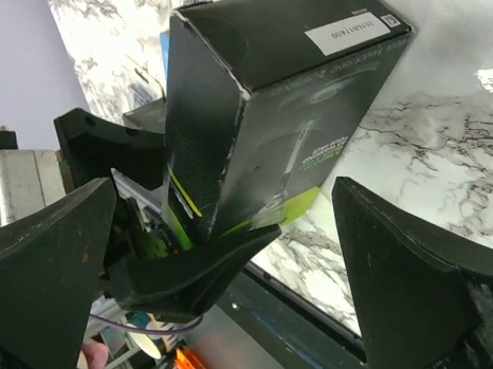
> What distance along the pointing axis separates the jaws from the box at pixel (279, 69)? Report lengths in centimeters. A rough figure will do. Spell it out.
Four centimetres.
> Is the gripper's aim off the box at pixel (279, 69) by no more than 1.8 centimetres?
Nope.
